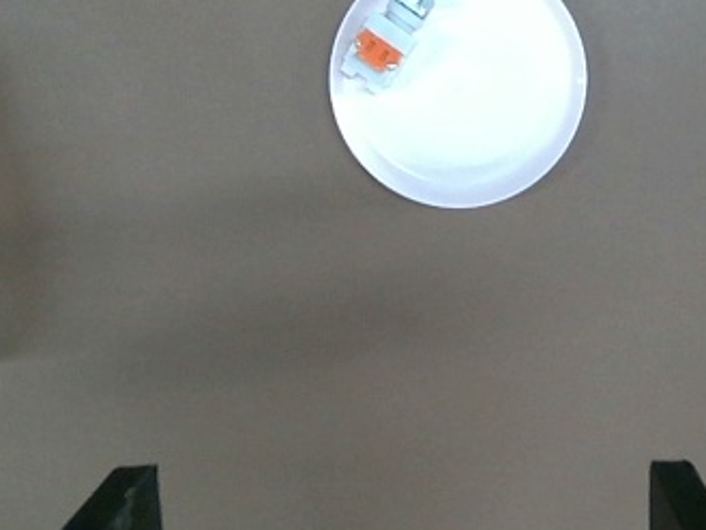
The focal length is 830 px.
Query: What's the 3D distance the spot at pixel <494, 217> to the spot at pixel <408, 415>? [cm]
Result: ~16.9 cm.
Query: In the actual world, the spot at pixel <436, 144> is how far from the spot at pixel <192, 359>? [cm]
Result: ~25.4 cm.
Query: What depth does the camera see the spot at pixel <494, 217> at? [cm]
Result: ~61.5 cm.
Query: Quick check: how far is the spot at pixel <50, 82> from the spot at pixel <479, 292>? [cm]
Result: ~35.8 cm.
Query: In this picture, how far from the camera is the spot at pixel <383, 470>? [cm]
Result: ~67.4 cm.
